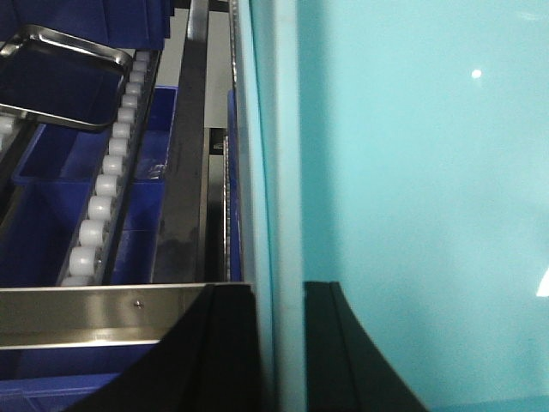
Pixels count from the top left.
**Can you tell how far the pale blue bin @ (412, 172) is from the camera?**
20.4 cm.

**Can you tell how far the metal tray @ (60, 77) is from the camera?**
60.4 cm.

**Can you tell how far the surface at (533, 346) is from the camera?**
19.6 cm.

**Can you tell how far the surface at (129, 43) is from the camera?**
70.4 cm.

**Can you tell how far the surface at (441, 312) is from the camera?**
19.6 cm.

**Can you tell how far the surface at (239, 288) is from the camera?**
10.6 cm.

